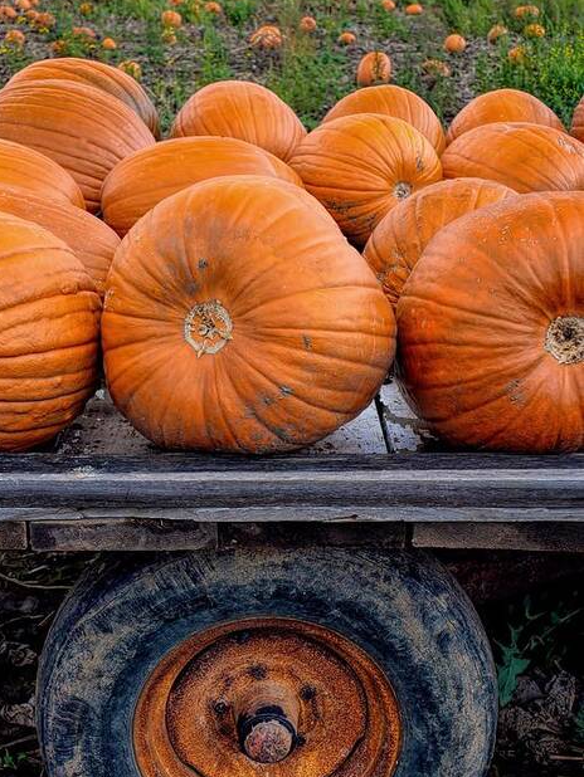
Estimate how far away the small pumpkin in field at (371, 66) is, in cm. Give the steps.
Edge pixels: (356, 69), (392, 69)
Actual size ≈ 30.1 cm
Size in the image = 392 - 356 = 36 px
Focal length ≈ 910 px
Depth = focal length * actual size / size in the image = 910 * 30.1 / 36 = 760.9 cm
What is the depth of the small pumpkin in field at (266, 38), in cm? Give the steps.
Edge pixels: (249, 38), (283, 38)
Actual size ≈ 35.7 cm
Size in the image = 283 - 249 = 34 px
Depth = focal length * actual size / size in the image = 910 * 35.7 / 34 = 955.5 cm
